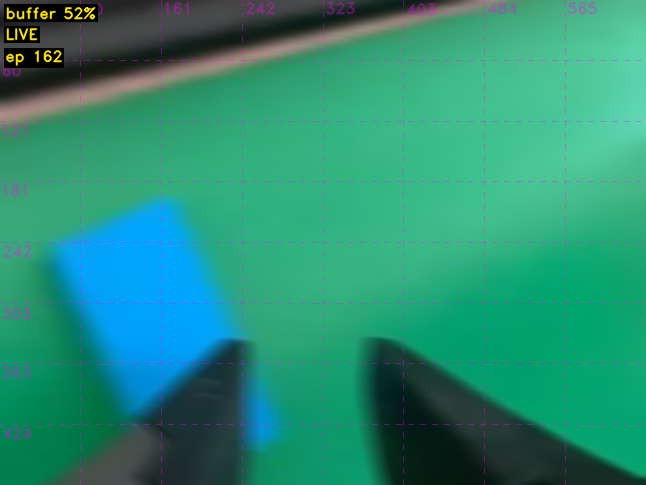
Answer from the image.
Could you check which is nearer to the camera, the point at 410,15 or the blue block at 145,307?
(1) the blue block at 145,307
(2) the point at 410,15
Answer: (1) the blue block at 145,307
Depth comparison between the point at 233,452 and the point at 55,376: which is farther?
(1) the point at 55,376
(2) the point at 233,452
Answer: (1) the point at 55,376
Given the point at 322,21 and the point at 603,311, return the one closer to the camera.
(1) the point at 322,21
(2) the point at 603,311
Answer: (1) the point at 322,21
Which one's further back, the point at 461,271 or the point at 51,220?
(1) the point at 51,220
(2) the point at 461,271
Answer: (2) the point at 461,271
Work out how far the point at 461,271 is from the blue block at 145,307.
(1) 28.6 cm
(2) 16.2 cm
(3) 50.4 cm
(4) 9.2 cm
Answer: (4) 9.2 cm
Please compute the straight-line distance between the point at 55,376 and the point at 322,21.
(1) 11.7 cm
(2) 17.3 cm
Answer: (1) 11.7 cm
